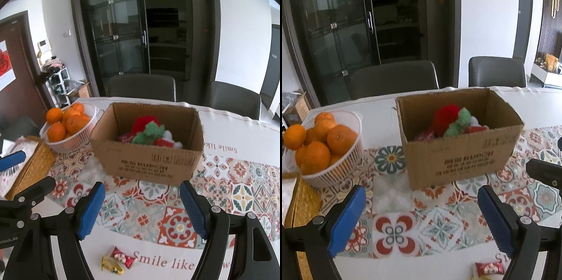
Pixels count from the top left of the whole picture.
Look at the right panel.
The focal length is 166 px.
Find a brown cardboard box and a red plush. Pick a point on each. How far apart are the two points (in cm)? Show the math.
Brown cardboard box: pixel (458, 154), depth ≈ 28.9 cm
Red plush: pixel (446, 117), depth ≈ 33.5 cm
Gap in the image plane ≈ 7.3 cm
Depth gap = 33.5 − 28.9 = 4.6 cm
Distance = √(gap in the image plane² + depth gap²) = √(7.3² + 4.6²) = 8.6 cm
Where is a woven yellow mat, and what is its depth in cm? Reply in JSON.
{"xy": [300, 202], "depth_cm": 25.7}
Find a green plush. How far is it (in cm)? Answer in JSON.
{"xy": [458, 124], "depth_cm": 31.9}
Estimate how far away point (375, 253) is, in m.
0.263
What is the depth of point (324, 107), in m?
0.637
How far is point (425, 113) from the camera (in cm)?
38.8
